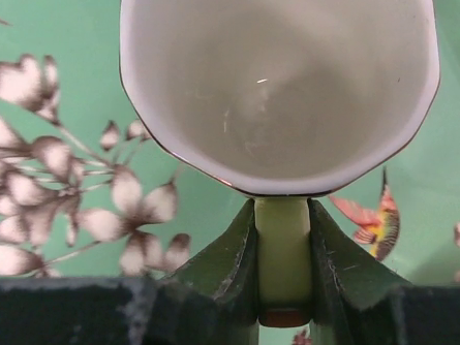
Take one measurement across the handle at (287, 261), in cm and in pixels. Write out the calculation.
True size ≈ 1.2 cm
Edges: (258, 263), (310, 261)
Size in the image = √((310 - 258)² + (263 - 261)²) = 52 px
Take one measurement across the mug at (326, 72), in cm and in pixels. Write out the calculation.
True size ≈ 7.4 cm
Edges: (180, 159), (432, 10)
Size in the image = √((432 - 180)² + (159 - 10)²) = 293 px
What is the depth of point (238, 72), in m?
0.146
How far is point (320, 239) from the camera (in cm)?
10.3
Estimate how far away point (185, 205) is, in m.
0.210
